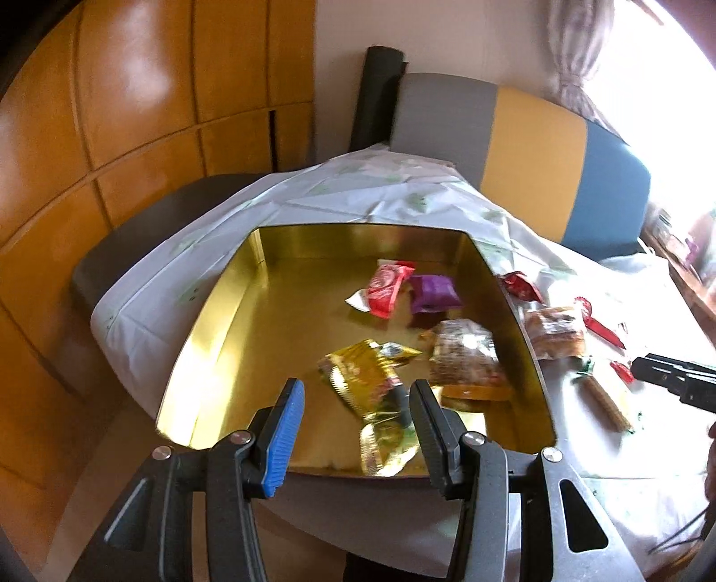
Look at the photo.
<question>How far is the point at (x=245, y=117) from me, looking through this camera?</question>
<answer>78.1 centimeters</answer>
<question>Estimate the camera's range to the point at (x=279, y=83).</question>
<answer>83.0 centimeters</answer>
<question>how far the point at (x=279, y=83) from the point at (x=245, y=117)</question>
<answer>25.8 centimeters</answer>
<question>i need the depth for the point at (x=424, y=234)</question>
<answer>32.5 centimeters</answer>
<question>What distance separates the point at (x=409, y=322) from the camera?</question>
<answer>27.9 centimeters</answer>
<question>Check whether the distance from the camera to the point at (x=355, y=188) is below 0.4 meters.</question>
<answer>no</answer>
